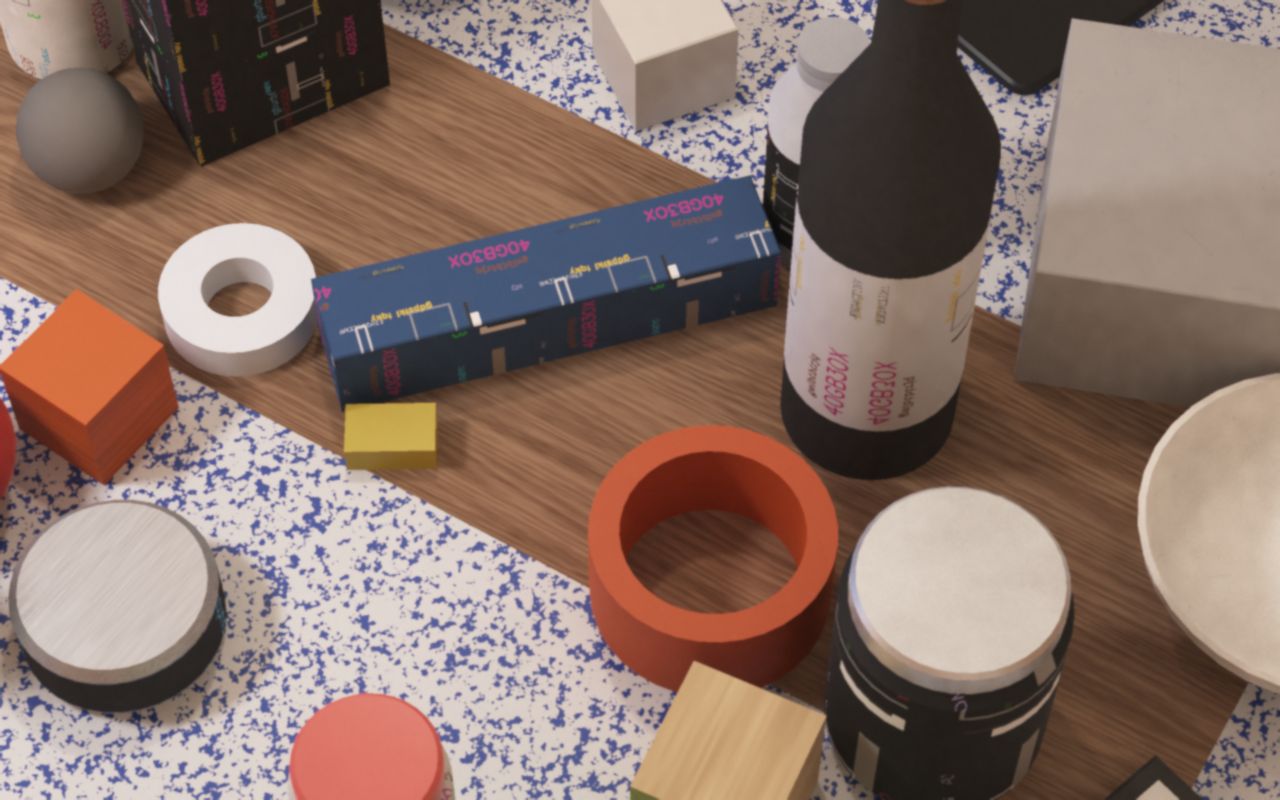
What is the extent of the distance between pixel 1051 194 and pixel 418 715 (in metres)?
0.36

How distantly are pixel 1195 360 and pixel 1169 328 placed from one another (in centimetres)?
2.5

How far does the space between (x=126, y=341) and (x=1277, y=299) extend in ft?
1.57

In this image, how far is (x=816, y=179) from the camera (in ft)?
3.52

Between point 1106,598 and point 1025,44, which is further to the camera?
point 1025,44

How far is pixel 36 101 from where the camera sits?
1262 mm

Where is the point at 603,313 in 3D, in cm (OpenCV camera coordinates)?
(-1.6, -3.7, 123.1)

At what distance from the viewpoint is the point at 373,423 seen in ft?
3.99

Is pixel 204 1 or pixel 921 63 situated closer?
pixel 921 63

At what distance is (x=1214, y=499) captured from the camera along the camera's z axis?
120.2 cm

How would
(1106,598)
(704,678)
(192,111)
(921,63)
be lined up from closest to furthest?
1. (921,63)
2. (704,678)
3. (1106,598)
4. (192,111)

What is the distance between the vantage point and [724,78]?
1.31 m

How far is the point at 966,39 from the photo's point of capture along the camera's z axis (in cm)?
133.9

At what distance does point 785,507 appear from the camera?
117.7cm

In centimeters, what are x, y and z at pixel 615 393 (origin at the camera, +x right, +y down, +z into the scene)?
(-1.1, -0.3, 124.2)

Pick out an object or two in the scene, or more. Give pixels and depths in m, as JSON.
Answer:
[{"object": "box", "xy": [547, 292], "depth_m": 1.219}, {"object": "jar", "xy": [947, 646], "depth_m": 1.044}]

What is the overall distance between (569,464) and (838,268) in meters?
0.18

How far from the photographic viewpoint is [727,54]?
1.30 metres
